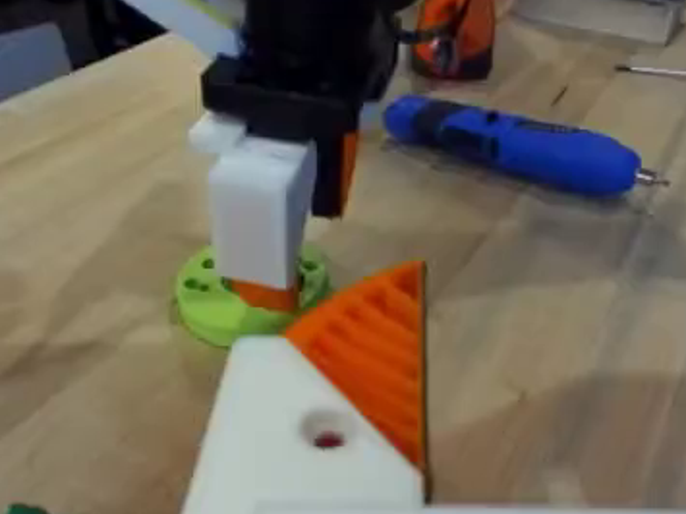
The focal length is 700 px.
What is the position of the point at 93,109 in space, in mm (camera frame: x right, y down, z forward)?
(-215, -129, 643)

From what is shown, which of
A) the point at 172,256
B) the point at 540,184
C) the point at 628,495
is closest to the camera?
the point at 628,495

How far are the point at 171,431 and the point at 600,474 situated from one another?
0.211 m

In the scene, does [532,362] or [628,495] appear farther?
[532,362]

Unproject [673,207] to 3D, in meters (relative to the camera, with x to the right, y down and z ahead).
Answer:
(0.248, -0.037, 0.505)

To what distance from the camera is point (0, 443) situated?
358mm

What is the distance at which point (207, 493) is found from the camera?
0.120m

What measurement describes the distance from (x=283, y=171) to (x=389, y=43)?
9.0 cm

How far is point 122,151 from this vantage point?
58.3cm

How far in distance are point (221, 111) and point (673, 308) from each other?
0.296 m

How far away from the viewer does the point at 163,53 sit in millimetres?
742

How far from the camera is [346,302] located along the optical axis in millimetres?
170

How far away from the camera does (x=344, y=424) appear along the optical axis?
134 mm

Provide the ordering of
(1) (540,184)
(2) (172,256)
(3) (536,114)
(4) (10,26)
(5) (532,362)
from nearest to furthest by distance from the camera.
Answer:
(5) (532,362) → (2) (172,256) → (1) (540,184) → (3) (536,114) → (4) (10,26)

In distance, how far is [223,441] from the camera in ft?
0.425

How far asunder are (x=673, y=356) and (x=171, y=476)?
27.6 cm

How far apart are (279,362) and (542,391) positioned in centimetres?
25.6

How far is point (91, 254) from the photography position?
1.563ft

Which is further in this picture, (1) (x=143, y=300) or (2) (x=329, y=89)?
(1) (x=143, y=300)

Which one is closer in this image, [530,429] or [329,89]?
[329,89]

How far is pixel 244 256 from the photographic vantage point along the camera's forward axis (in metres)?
0.326

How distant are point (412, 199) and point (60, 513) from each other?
11.94 inches

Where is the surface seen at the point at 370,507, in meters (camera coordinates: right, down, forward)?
(0.004, 0.037, 0.105)
